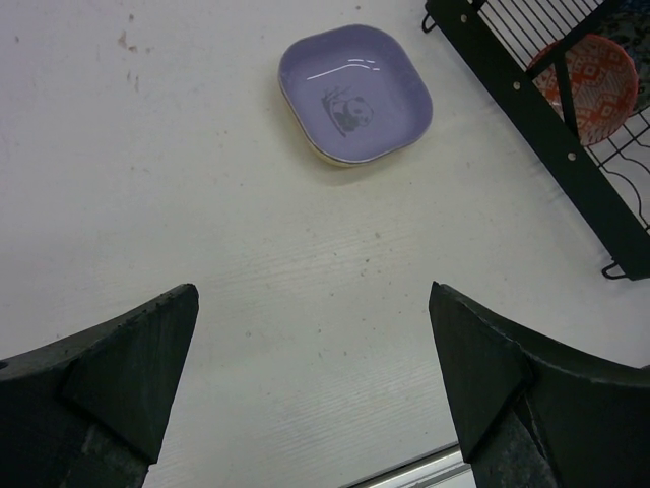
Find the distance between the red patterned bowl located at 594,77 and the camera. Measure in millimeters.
Roughly 434 mm
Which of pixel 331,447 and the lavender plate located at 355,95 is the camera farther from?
The lavender plate located at 355,95
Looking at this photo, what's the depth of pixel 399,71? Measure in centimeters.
Roughly 43 cm
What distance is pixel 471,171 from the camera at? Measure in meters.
Roughly 0.45 m
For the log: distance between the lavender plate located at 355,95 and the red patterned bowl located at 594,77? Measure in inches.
Roughly 10 in
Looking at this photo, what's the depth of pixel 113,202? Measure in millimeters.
Roughly 360 mm
